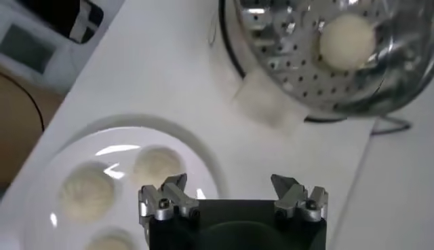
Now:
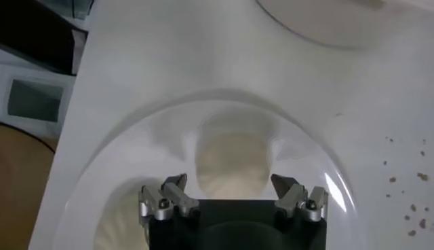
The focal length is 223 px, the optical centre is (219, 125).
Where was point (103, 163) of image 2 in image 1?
[78, 145]
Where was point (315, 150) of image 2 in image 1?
[211, 176]
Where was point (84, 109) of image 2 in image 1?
[75, 104]
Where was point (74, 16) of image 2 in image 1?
out of view
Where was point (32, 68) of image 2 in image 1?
[34, 19]
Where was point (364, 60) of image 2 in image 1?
[268, 129]
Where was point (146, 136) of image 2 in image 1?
[110, 137]
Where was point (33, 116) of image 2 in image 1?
[22, 61]
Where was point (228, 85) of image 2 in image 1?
[175, 118]
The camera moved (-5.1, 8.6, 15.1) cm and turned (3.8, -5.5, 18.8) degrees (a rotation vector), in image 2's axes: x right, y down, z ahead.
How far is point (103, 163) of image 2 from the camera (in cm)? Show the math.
In image 1: (78, 145)
Lens distortion: small
With the camera's turn undone = (78, 145) rotated by (-3.8, 5.5, -18.8) degrees = (120, 198)
Shift in y = 198 − 163 = 35 px
Pixels from centre = 198 − 125 = 73 px
Depth = (focal length × move down − pixels from centre × move ahead) / shift = (223 × 8.6 − 73 × 15.1) / 35 = (1917.8 − 1102.3) / 35 = 815.5 / 35 = 23.3 cm
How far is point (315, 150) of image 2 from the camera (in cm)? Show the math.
In image 1: (211, 176)
Lens distortion: small
With the camera's turn undone = (211, 176) rotated by (-3.8, 5.5, -18.8) degrees = (252, 188)
Shift in x = 252 − 315 = -63 px
Pixels from centre = 252 − 219 = 33 px
Depth = (focal length × move right − pixels from centre × move ahead) / shift = (223 × (-5.1) − 33 × 15.1) / (-63) = (-1137.3 − 498.3) / (-63) = -1635.6 / (-63) = 26.0 cm
